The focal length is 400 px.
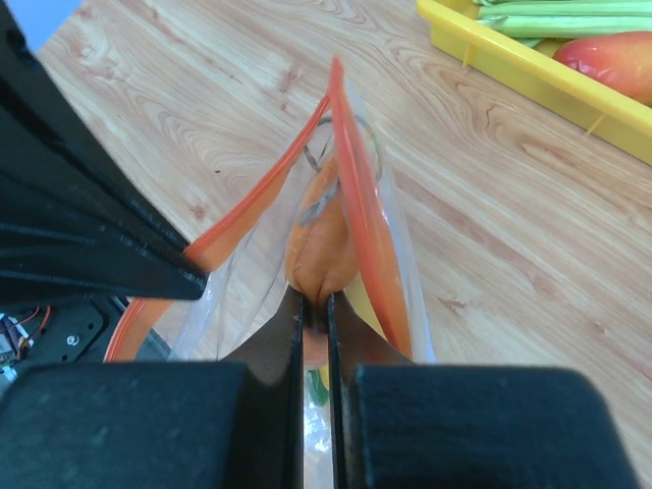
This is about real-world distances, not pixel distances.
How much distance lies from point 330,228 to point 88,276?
0.07 meters

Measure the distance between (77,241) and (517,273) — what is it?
0.32 meters

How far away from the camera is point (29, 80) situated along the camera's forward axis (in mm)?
88

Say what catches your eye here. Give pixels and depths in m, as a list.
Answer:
- zip strip (359, 218): 0.110 m

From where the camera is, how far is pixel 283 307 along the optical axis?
0.388ft

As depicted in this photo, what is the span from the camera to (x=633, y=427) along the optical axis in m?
0.29

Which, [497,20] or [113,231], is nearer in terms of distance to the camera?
[113,231]

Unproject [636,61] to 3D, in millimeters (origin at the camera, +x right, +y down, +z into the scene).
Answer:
(240, -138, 297)

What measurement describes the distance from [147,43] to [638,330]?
0.58m

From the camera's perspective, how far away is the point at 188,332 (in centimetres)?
37.8

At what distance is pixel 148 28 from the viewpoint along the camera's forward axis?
0.48 meters

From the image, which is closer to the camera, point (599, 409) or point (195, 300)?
point (599, 409)

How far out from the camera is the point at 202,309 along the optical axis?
1.249 feet

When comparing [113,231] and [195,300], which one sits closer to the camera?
[113,231]

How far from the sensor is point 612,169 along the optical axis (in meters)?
0.33

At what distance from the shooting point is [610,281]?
1.026 feet

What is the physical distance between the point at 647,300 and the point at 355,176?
1.057 feet

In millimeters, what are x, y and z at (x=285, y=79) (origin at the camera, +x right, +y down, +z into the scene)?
(-38, -174, 420)
